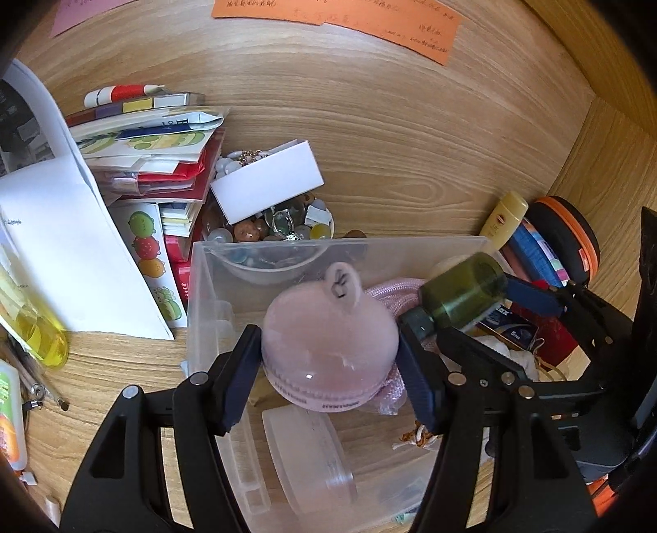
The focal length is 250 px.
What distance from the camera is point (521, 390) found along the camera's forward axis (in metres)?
0.060

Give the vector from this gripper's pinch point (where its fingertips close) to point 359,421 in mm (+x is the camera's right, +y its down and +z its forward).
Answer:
(22, 77, 25)

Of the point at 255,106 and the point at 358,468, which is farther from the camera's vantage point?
the point at 255,106

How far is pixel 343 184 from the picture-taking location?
0.252 meters

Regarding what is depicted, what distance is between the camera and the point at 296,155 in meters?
0.150

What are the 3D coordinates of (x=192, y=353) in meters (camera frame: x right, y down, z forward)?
(-0.059, 0.038, 0.093)

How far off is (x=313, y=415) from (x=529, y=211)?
43.2 centimetres

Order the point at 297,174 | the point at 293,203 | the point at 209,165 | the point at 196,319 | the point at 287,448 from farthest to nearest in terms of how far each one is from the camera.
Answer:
1. the point at 293,203
2. the point at 297,174
3. the point at 209,165
4. the point at 196,319
5. the point at 287,448

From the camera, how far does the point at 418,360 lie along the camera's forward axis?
0.085 m

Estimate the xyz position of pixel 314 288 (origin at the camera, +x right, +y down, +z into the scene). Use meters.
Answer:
(-0.006, 0.009, 0.104)

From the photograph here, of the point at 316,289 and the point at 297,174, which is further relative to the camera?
the point at 297,174

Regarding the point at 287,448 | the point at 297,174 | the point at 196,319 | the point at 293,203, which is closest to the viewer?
the point at 287,448

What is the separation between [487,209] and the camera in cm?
32.6

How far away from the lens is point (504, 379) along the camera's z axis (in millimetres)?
78

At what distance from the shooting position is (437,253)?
0.203m

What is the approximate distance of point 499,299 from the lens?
142 mm

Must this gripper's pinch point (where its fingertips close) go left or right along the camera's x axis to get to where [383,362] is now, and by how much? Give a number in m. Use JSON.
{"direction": "right", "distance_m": 0.021}

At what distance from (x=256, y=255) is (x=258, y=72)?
0.148 metres

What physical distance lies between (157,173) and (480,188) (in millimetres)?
357

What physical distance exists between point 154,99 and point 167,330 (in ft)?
0.540

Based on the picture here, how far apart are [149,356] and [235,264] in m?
0.106

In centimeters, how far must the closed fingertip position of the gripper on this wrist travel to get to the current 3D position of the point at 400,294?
5.6

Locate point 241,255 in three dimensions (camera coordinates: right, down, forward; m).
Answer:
(-0.054, -0.006, 0.149)

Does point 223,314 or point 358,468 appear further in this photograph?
point 223,314

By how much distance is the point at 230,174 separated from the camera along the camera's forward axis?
147 mm

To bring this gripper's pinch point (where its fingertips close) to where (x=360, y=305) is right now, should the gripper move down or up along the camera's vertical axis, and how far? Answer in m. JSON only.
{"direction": "up", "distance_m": 0.019}

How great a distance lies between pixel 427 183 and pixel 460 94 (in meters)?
0.116
